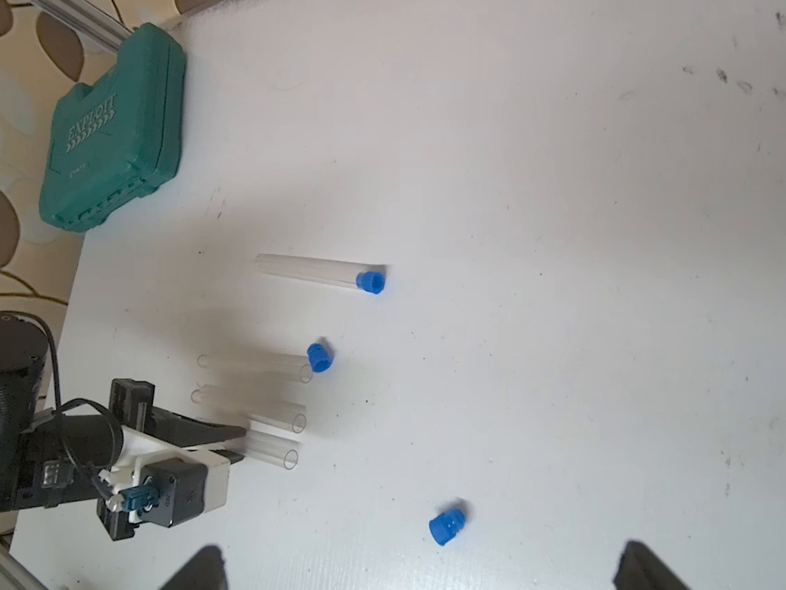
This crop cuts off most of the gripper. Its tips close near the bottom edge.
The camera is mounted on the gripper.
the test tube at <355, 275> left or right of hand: left
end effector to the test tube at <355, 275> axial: 29.8 cm
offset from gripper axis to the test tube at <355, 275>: 4.9 cm left and 6.3 cm down
